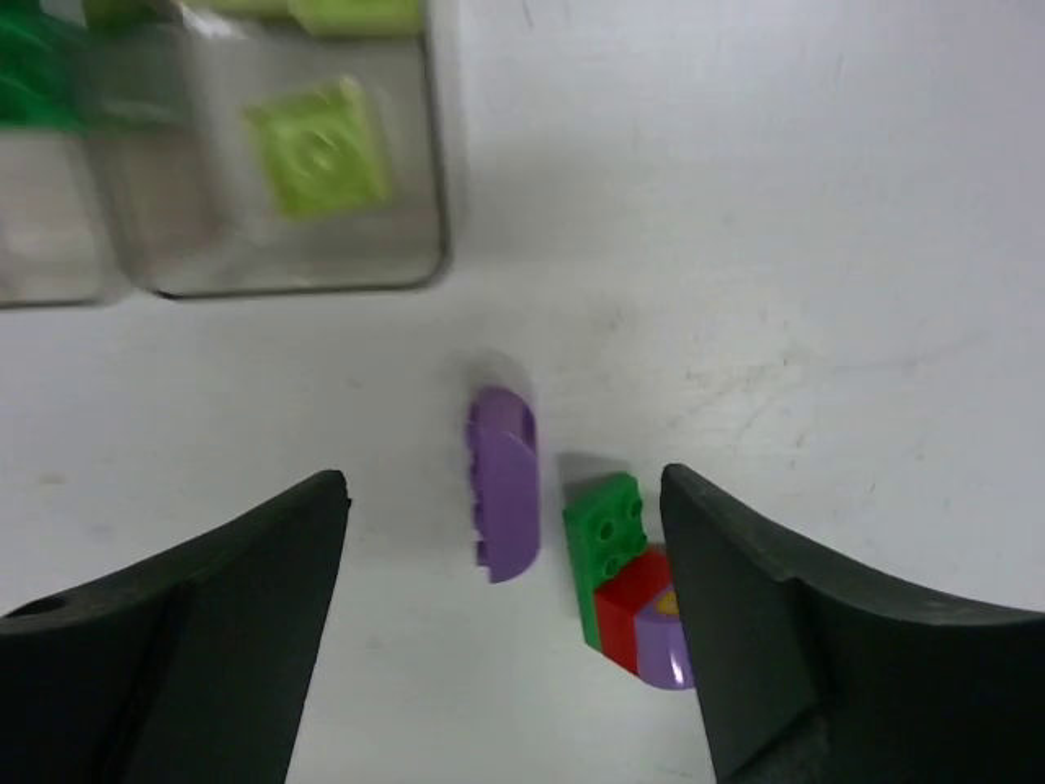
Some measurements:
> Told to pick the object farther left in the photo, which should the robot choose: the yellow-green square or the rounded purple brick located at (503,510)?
the yellow-green square
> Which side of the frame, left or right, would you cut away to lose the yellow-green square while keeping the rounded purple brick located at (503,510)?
left
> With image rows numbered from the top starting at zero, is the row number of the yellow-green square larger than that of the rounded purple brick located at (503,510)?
no
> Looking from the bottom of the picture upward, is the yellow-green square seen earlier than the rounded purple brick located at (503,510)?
no
